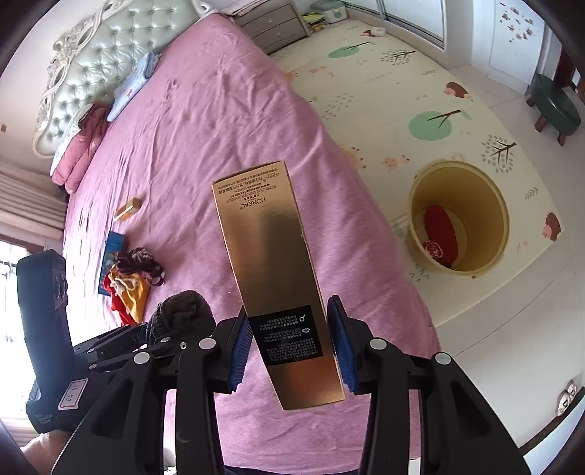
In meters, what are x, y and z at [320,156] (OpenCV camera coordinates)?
(0.040, -0.120, 0.285)

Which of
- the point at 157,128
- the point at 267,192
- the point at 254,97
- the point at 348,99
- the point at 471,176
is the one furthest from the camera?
the point at 348,99

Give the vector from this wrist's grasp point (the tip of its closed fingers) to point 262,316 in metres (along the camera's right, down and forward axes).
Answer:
(-0.014, -0.004, -0.030)

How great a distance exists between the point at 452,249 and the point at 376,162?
1.381ft

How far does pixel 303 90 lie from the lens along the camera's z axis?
98.2 cm

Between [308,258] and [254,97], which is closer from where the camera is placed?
[308,258]

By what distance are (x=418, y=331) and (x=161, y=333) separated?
0.246 meters

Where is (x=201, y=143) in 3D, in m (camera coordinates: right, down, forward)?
(-0.181, -0.208, 0.396)

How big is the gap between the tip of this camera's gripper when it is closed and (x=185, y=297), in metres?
0.090

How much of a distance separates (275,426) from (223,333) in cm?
22.1

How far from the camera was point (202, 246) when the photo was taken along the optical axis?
0.330 metres

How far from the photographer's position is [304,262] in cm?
9.7

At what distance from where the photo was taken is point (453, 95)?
0.661 meters

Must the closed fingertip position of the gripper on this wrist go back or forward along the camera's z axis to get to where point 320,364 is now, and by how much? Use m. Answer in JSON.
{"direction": "back", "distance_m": 0.031}

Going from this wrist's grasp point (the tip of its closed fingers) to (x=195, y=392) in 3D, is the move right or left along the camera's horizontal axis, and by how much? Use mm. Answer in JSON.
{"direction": "left", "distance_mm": 30}

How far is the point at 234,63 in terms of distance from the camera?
438 mm

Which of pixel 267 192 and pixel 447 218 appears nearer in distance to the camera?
pixel 267 192

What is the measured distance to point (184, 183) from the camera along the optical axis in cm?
38.8

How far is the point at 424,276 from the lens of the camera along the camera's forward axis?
2.098 ft

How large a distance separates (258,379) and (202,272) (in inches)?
6.87

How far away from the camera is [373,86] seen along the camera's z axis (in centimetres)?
83.1

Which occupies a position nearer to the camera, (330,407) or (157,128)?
(330,407)

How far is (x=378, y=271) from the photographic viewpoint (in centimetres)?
22.5

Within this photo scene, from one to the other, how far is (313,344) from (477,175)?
585 mm

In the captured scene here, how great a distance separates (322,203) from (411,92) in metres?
0.966

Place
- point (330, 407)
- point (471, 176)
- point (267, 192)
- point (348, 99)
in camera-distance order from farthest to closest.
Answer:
point (348, 99) > point (471, 176) > point (330, 407) > point (267, 192)

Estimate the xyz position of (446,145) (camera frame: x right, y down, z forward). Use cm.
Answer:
(61.0, -39.4, 66.3)
